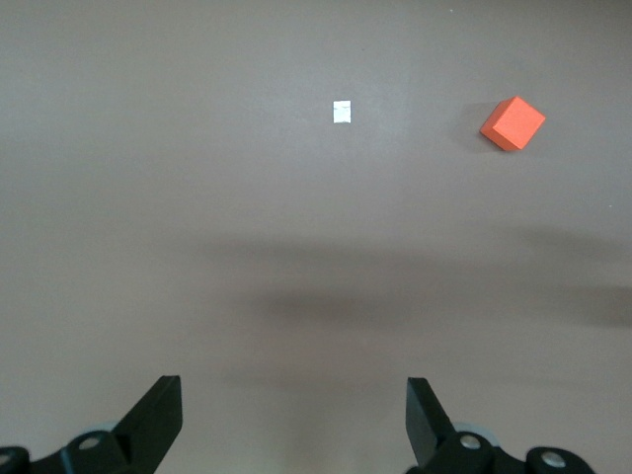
Does the orange cube at (512, 121) stretch wider than 5.7 inches? -> No.
Give the depth of the orange cube at (512, 121) relative to the camera. In inches, please. -> 19.2 inches.
